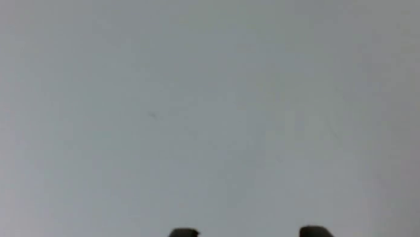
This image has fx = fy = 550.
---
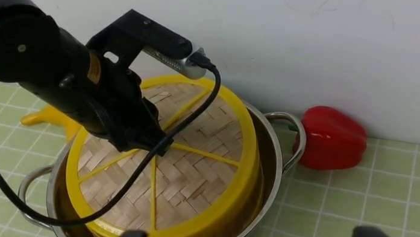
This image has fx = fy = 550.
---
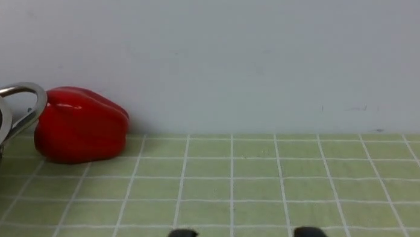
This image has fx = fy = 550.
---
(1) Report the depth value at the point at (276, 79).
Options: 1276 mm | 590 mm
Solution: 590 mm
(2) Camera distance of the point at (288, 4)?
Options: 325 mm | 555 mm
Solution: 555 mm
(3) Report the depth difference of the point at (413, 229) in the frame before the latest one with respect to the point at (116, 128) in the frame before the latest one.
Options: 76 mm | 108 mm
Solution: 108 mm
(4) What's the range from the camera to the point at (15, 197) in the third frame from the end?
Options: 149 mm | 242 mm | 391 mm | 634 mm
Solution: 391 mm
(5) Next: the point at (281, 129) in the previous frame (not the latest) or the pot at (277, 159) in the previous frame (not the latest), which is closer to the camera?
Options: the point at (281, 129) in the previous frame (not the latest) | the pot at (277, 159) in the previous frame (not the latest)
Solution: the pot at (277, 159) in the previous frame (not the latest)
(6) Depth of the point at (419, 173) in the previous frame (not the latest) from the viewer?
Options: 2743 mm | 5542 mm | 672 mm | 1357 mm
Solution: 672 mm
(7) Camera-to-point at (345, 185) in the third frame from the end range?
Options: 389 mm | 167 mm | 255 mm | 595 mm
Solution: 389 mm
